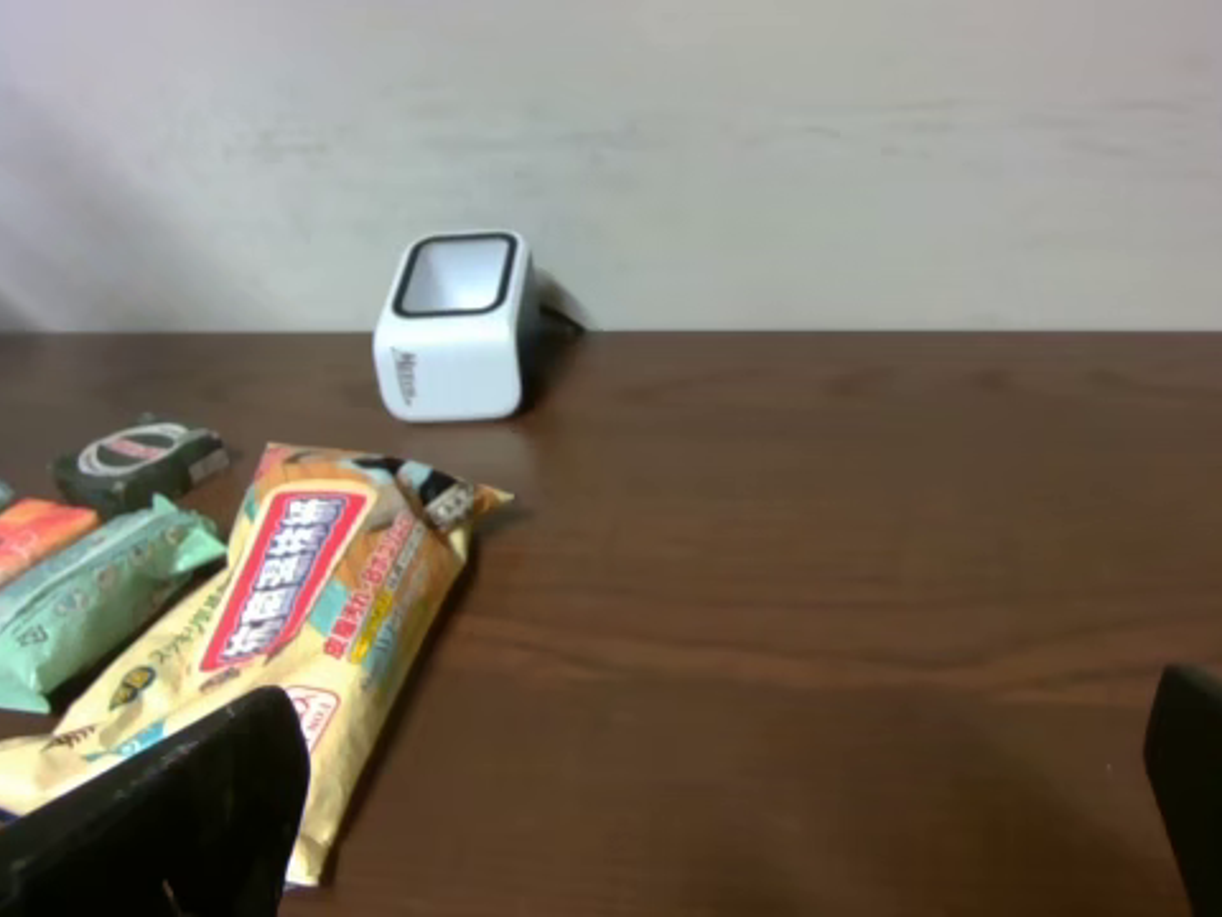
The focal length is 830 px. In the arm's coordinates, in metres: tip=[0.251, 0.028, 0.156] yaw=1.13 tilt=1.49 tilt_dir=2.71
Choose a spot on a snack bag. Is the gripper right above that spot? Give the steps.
Snack bag: pixel (306, 620)
Where the gripper would land: below the image
Offset right in the image ≈ -0.156 m
Offset up in the image ≈ 0.166 m
Image right, in the arm's axes = (cos(yaw), sin(yaw)) = (cos(1.13), sin(1.13)) = (0.427, 0.904)
Image up, in the arm's axes = (-sin(yaw), cos(yaw)) = (-0.904, 0.427)
Move = offset right × image right + offset up × image up = -0.156 × (0.427, 0.904) + 0.166 × (-0.904, 0.427) = (-0.217, -0.070) m
New position = tip + move = (0.251, 0.028) + (-0.217, -0.070) = (0.034, -0.042) m
Length of the move = √((-0.217)² + (-0.070)²) = 0.228 m
Lined up (within 0.02 m)? 0.228 ≥ 0.02, so no
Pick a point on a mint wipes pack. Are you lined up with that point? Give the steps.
Mint wipes pack: pixel (52, 622)
Where the gripper would land: below the image
Offset right in the image ≈ -0.269 m
Offset up in the image ≈ 0.181 m
Image right, in the arm's axes = (cos(yaw), sin(yaw)) = (cos(1.13), sin(1.13)) = (0.427, 0.904)
Image up, in the arm's axes = (-sin(yaw), cos(yaw)) = (-0.904, 0.427)
Move = offset right × image right + offset up × image up = -0.269 × (0.427, 0.904) + 0.181 × (-0.904, 0.427) = (-0.278, -0.166) m
New position = tip + move = (0.251, 0.028) + (-0.278, -0.166) = (-0.027, -0.138) m
Length of the move = √((-0.278)² + (-0.166)²) = 0.324 m
Lined up (within 0.02 m)? 0.324 ≥ 0.02, so no
